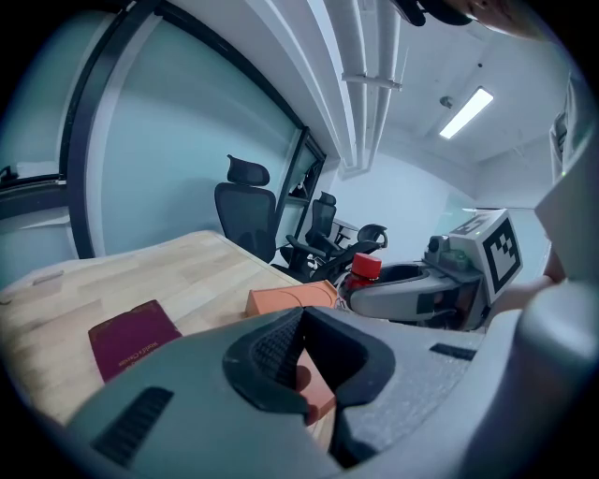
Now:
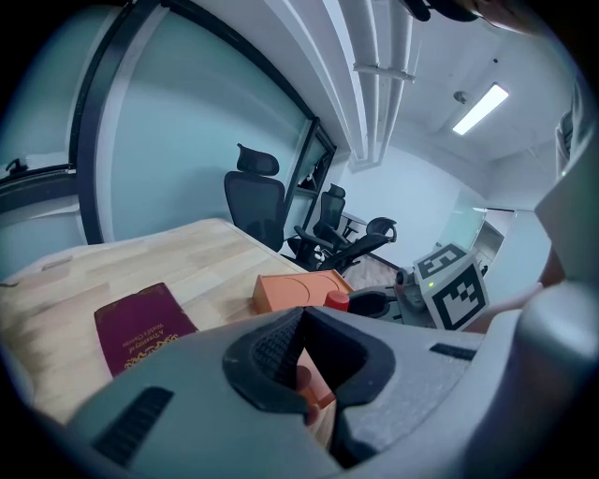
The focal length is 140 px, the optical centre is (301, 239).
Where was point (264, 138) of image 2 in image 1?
[254, 149]
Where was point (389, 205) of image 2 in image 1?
[380, 210]
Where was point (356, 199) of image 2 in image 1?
[346, 206]
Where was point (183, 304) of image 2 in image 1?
[176, 321]
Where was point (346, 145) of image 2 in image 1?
[336, 153]
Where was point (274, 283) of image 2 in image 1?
[266, 296]
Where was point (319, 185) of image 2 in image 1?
[310, 193]
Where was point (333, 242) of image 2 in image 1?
[326, 250]
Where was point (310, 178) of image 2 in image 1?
[301, 186]
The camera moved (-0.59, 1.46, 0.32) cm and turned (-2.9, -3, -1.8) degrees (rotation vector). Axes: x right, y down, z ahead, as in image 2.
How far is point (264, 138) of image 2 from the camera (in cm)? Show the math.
Same point in image 1: (254, 149)
Lens distortion: too large to triangulate
Estimated depth ≈ 101.9 cm
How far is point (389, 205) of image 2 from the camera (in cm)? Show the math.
Same point in image 1: (380, 210)
Lens distortion: too large to triangulate
Estimated depth ≈ 277.5 cm
